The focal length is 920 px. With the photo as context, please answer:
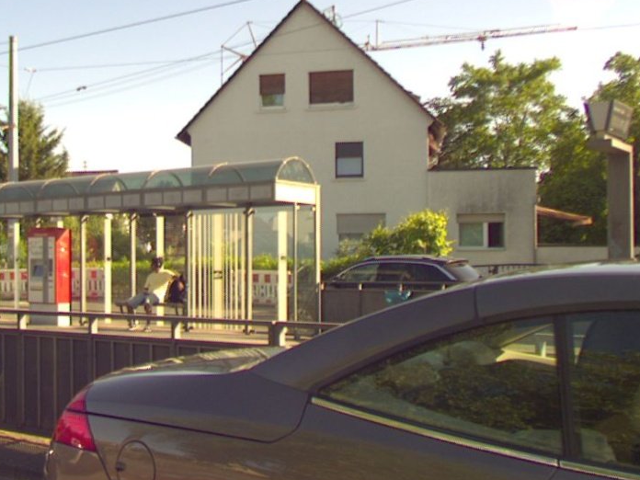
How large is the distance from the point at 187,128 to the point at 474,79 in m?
27.5

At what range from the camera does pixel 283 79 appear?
37.1m

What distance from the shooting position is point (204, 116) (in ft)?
122

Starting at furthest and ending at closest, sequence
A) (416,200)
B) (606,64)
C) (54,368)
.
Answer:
(606,64) → (416,200) → (54,368)

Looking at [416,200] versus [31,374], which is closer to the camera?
[31,374]

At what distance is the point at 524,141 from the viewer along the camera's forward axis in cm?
5591

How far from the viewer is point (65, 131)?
62.7m

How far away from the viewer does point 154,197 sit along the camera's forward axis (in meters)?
16.0

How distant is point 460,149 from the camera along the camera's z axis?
57.1 m

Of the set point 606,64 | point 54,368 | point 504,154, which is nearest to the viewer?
point 54,368

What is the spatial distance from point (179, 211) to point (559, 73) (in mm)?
43542

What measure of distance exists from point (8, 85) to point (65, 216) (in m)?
19.7

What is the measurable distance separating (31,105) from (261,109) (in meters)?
30.9

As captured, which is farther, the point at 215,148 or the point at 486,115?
the point at 486,115

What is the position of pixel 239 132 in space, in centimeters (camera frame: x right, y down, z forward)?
(-329, -419, 3715)

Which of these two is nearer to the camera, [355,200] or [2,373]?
[2,373]

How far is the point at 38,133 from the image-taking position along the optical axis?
6151cm

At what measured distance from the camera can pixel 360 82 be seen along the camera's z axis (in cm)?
3684

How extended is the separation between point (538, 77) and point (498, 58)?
8.14 feet

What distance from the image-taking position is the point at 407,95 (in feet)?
120

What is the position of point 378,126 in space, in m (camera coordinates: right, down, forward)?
(2.11, -4.28, 36.73)

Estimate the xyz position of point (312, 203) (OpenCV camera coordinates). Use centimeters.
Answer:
(-17, -60, 1569)

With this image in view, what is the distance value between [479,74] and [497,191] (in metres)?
24.7
